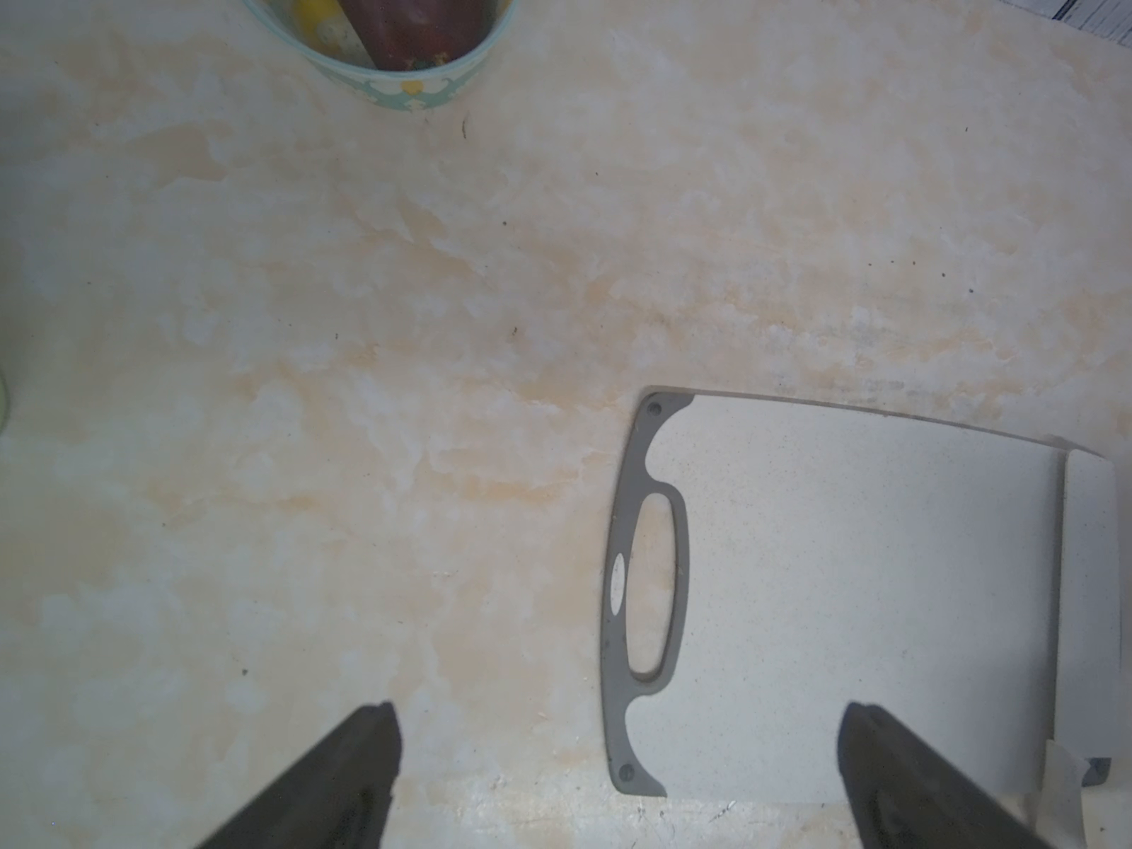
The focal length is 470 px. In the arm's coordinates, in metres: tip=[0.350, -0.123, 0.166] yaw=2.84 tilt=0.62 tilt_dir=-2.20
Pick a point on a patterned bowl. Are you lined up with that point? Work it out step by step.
Patterned bowl: at (417, 67)
Spot straight below the gripper: (534, 582)
Offset right in the image ≈ -0.058 m
Offset up in the image ≈ 0.218 m
Image right, in the arm's axes = (cos(yaw), sin(yaw)) = (cos(2.84), sin(2.84)) = (-0.955, 0.297)
Image up, in the arm's axes = (-sin(yaw), cos(yaw)) = (-0.297, -0.955)
Move = offset right × image right + offset up × image up = -0.058 × (-0.955, 0.297) + 0.218 × (-0.297, -0.955) = (-0.009, -0.225) m
Target = tip + move = (0.350, -0.123) + (-0.009, -0.225) = (0.341, -0.348) m
Length of the move = √((-0.009)² + (-0.225)²) = 0.225 m
Lined up (within 0.02 m)? 0.225 ≥ 0.02, so no
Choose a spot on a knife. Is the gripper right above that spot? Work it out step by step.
Knife: at (1088, 587)
Spot straight below the gripper: (534, 582)
Offset right in the image ≈ 0.358 m
Offset up in the image ≈ -0.016 m
Image right, in the arm's axes = (cos(yaw), sin(yaw)) = (cos(2.84), sin(2.84)) = (-0.955, 0.297)
Image up, in the arm's axes = (-sin(yaw), cos(yaw)) = (-0.297, -0.955)
Move = offset right × image right + offset up × image up = 0.358 × (-0.955, 0.297) + (-0.016) × (-0.297, -0.955) = (-0.337, 0.122) m
Target = tip + move = (0.350, -0.123) + (-0.337, 0.122) = (0.013, -0.001) m
Length of the move = √((-0.337)² + 0.122²) = 0.358 m
Lined up (within 0.02 m)? 0.358 ≥ 0.02, so no
